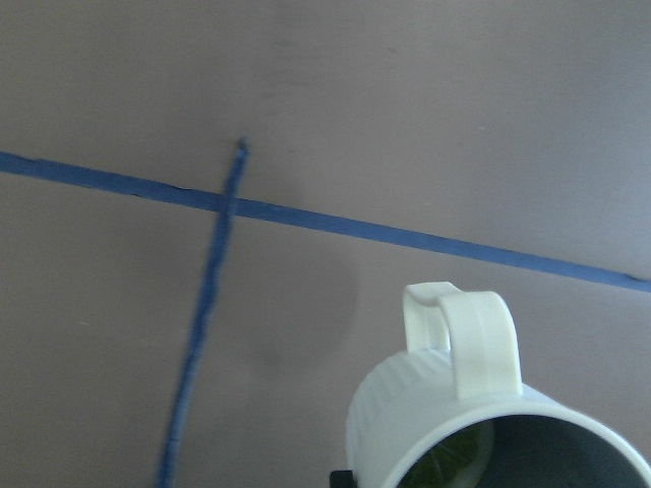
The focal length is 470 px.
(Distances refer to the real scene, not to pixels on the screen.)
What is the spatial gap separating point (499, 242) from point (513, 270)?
0.021 metres

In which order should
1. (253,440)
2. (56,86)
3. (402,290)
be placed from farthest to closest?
(402,290) → (253,440) → (56,86)

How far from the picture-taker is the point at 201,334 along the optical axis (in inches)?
9.94

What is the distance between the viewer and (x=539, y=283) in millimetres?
308

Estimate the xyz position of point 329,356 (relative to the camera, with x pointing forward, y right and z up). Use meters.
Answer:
(0.273, 0.002, -0.063)

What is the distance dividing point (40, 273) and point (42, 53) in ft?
0.355

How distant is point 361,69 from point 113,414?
230 mm

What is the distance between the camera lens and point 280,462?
10.50 inches

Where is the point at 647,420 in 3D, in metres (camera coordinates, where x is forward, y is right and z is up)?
(0.335, 0.229, -0.124)

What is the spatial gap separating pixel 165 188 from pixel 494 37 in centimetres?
21.9

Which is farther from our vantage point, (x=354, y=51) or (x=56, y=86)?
(x=354, y=51)

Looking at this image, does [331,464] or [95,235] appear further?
[331,464]

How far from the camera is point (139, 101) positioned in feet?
0.795

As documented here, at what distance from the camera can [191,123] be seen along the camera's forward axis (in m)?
0.249

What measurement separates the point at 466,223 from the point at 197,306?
167 mm

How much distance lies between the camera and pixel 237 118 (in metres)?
0.255

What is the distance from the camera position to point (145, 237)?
0.802 ft

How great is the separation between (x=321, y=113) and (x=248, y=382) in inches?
6.14

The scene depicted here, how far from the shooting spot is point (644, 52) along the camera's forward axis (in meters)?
0.325

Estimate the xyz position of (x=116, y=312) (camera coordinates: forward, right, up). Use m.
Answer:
(0.242, -0.107, -0.034)

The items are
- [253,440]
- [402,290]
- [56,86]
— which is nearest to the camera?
[56,86]

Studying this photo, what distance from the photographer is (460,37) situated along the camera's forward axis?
11.35 inches
